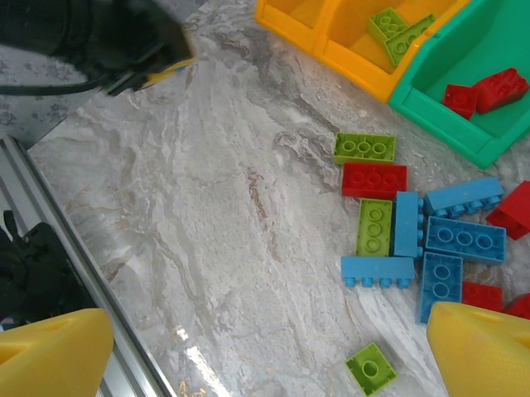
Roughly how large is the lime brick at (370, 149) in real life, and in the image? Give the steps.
True span ≈ 6.4 cm
Edge pixels: (335, 148), (394, 151)
Apparent span = sqrt((394 - 335)^2 + (151 - 148)^2) = 59 px
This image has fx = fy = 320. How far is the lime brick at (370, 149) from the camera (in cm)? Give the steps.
Depth = focal length * true span / apparent span = 320 * 6.4 / 59 = 34.7 cm
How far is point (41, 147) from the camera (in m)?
0.505
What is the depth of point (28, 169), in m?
0.492
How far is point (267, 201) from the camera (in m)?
0.378
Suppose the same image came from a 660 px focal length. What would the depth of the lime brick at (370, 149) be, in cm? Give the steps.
Depth = focal length * true span / apparent span = 660 * 6.4 / 59 = 71.6 cm
